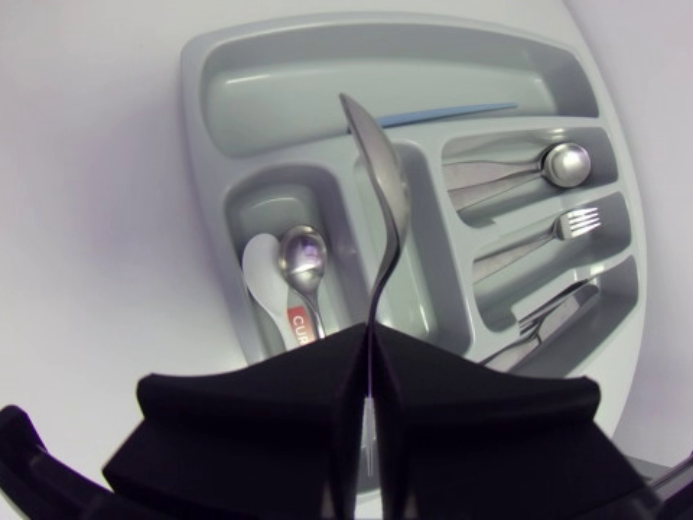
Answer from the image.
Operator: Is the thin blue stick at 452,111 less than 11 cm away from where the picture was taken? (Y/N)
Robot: N
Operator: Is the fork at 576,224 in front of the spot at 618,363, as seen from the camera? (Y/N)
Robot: Y
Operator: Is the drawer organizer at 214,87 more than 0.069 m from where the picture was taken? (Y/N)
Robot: Y
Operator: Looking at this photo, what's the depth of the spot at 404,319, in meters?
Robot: 0.20 m
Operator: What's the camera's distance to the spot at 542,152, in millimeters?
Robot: 256 mm
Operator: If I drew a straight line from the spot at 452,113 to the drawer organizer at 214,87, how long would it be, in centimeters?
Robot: 17 cm
